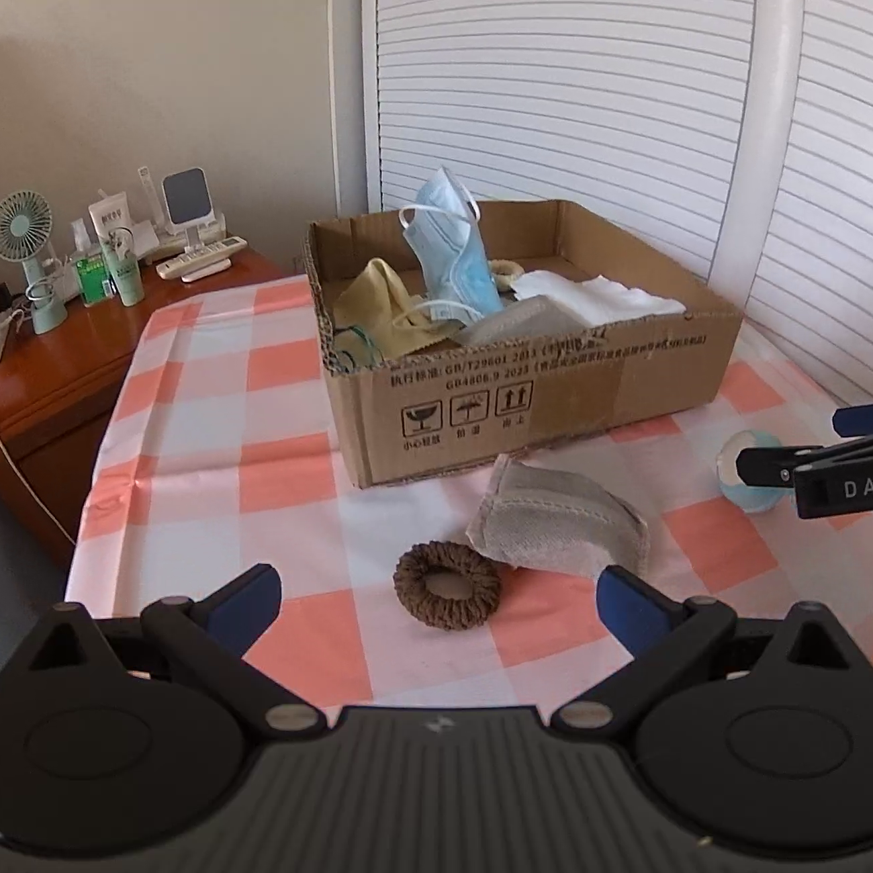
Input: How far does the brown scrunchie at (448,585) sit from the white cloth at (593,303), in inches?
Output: Around 9.3 in, point to point.
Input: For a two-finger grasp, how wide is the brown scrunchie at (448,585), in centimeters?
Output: 4.6 cm wide.
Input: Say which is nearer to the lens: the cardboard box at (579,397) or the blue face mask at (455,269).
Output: The cardboard box is nearer.
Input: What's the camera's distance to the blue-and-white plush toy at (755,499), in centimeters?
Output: Close to 23.4 cm.
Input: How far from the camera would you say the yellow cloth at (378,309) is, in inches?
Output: Close to 13.1 in.
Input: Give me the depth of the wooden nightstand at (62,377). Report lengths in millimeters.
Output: I'd estimate 454 mm.
